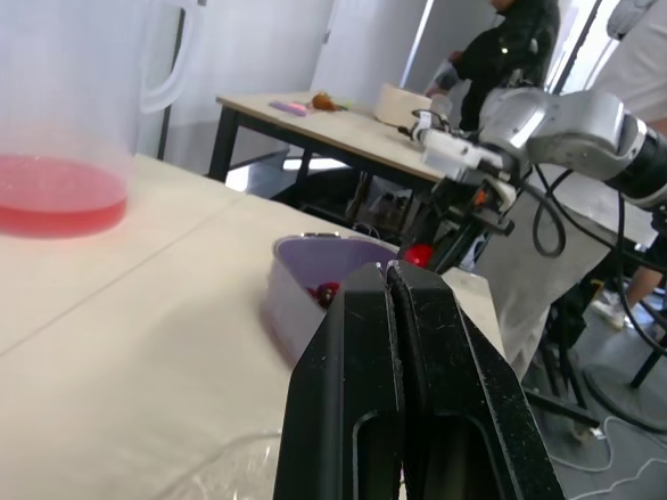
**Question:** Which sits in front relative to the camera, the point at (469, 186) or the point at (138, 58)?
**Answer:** That's the point at (469, 186).

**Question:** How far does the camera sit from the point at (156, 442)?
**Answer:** Approximately 275 millimetres.

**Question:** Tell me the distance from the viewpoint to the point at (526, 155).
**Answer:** Around 383 millimetres.

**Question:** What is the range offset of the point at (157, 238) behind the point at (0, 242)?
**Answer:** Close to 87 millimetres.

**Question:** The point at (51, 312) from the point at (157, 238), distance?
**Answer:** About 167 millimetres.

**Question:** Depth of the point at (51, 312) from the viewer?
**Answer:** Approximately 353 millimetres.

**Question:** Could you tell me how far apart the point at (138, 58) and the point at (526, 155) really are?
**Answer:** About 395 millimetres.

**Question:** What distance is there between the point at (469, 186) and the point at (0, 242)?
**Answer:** It's about 426 millimetres.

